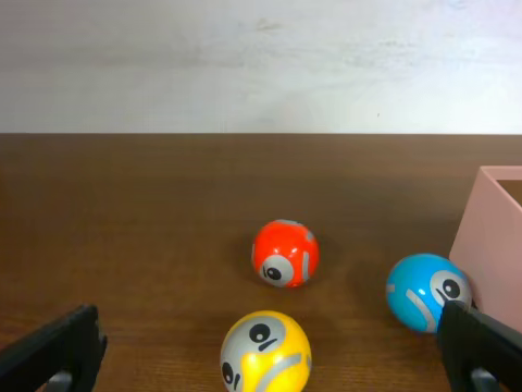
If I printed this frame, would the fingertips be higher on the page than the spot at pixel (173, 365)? yes
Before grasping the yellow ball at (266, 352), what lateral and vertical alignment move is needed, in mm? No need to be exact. left: 4 mm and down: 97 mm
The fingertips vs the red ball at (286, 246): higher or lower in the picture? lower
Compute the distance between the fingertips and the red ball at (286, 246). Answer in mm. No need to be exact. 196 mm
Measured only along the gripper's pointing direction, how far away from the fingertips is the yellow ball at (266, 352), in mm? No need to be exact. 72 mm
